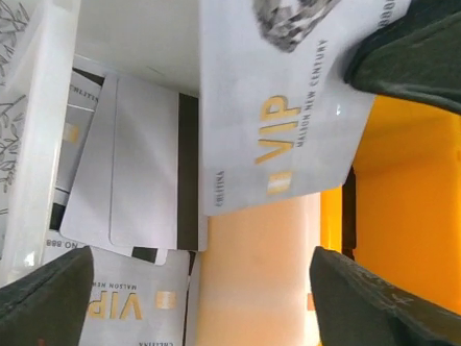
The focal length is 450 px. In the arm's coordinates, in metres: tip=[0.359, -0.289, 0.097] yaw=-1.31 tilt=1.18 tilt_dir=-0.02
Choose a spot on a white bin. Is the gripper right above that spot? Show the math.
White bin: pixel (117, 14)
Where the gripper would land: (117, 272)
Offset right in the image ≈ -0.022 m
Offset up in the image ≈ 0.102 m
Image right, in the arm's axes = (cos(yaw), sin(yaw)) = (cos(-1.31), sin(-1.31)) = (0.258, -0.966)
Image up, in the arm's axes = (-sin(yaw), cos(yaw)) = (0.966, 0.258)
Move = offset right · image right + offset up · image up = -0.022 · (0.258, -0.966) + 0.102 · (0.966, 0.258) = (0.093, 0.048) m
New position = tip + move = (0.359, -0.289) + (0.093, 0.048) = (0.452, -0.241) m
Length of the move = √(0.093² + 0.048²) = 0.105 m
Lined up (within 0.02 m)? 0.105 ≥ 0.02, so no
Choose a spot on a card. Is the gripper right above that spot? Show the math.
Card: pixel (156, 220)
Where the gripper would land: (117, 272)
Offset right in the image ≈ 0.019 m
Offset up in the image ≈ 0.026 m
Image right, in the arm's axes = (cos(yaw), sin(yaw)) = (cos(-1.31), sin(-1.31)) = (0.258, -0.966)
Image up, in the arm's axes = (-sin(yaw), cos(yaw)) = (0.966, 0.258)
Move = offset right · image right + offset up · image up = 0.019 · (0.258, -0.966) + 0.026 · (0.966, 0.258) = (0.030, -0.012) m
New position = tip + move = (0.359, -0.289) + (0.030, -0.012) = (0.389, -0.301) m
Length of the move = √(0.030² + (-0.012)²) = 0.032 m
Lined up (within 0.02 m)? 0.032 ≥ 0.02, so no
